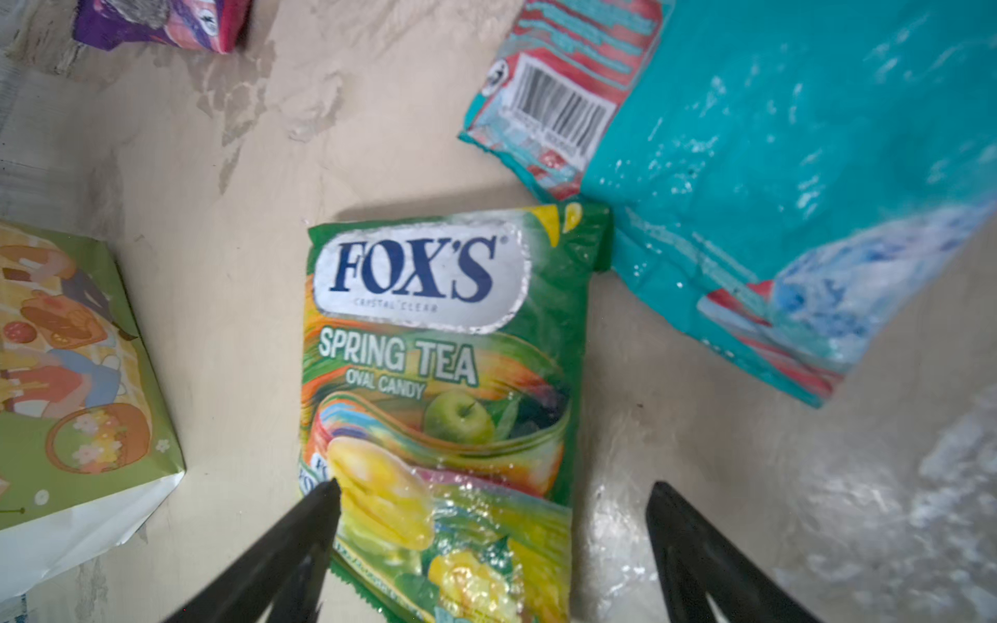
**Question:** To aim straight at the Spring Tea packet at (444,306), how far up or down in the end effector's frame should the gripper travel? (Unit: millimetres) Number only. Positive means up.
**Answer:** +37

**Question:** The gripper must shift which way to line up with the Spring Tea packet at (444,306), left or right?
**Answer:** left

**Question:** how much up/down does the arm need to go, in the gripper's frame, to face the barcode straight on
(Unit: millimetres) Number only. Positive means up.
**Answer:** +89

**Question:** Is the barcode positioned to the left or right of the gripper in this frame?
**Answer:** right

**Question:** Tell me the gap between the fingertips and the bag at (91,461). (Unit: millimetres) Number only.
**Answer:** 276

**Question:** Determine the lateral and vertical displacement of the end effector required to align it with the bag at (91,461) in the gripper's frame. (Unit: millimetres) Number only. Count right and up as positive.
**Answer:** (-245, -89)

